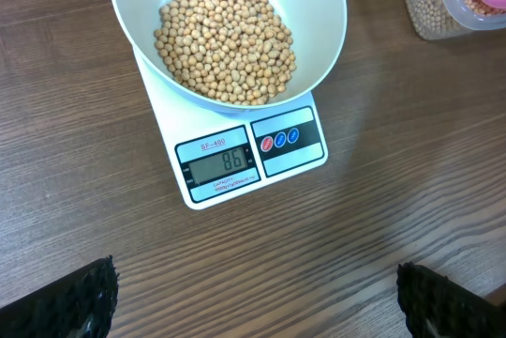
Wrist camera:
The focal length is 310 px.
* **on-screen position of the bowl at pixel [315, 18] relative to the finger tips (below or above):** Above
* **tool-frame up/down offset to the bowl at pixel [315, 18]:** 7 centimetres up
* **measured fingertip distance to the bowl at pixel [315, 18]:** 24 centimetres
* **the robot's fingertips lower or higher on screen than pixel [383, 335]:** Higher
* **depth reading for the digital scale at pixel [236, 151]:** 29 centimetres
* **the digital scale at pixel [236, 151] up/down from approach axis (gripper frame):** 4 centimetres down
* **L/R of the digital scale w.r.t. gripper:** Left
